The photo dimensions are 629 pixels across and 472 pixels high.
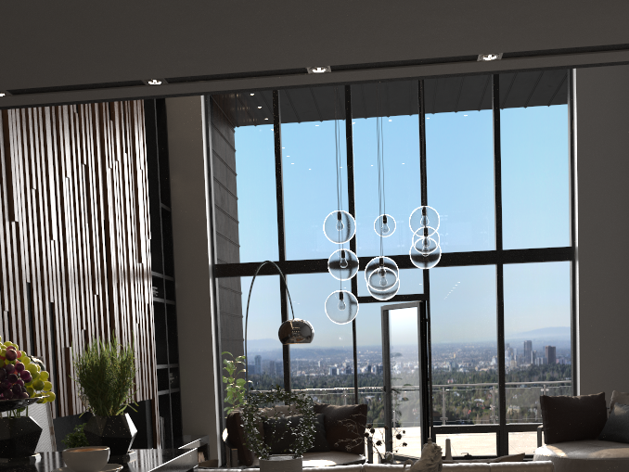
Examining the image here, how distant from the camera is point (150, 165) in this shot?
9566mm

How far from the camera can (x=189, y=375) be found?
969 centimetres

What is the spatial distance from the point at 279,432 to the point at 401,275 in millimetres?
2847

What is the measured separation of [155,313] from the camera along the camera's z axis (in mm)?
9338

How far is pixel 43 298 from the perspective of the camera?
5.81 metres

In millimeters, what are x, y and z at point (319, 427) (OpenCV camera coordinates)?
(51, 1879, 7928)

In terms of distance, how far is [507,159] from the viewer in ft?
32.5

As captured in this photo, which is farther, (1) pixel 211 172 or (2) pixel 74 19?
(1) pixel 211 172

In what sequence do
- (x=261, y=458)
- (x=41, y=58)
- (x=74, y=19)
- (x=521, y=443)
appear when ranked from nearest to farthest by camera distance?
1. (x=74, y=19)
2. (x=41, y=58)
3. (x=261, y=458)
4. (x=521, y=443)

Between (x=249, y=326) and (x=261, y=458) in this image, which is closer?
(x=261, y=458)

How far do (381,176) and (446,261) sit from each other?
4.19ft

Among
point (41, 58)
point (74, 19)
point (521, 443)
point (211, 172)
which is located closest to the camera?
point (74, 19)

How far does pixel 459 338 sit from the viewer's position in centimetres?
968

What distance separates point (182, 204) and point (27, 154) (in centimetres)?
418

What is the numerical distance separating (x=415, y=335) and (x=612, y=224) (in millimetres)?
2550

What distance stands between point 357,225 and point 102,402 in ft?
26.2

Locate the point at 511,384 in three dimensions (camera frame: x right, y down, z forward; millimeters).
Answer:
(2353, 1738, 9538)

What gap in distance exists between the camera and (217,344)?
987cm

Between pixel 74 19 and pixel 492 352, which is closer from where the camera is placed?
pixel 74 19

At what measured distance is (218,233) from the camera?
33.3 ft

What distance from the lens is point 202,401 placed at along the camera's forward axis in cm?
963

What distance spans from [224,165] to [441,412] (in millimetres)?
3972

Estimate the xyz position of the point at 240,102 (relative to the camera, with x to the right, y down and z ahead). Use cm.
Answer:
(-89, -156, 1034)
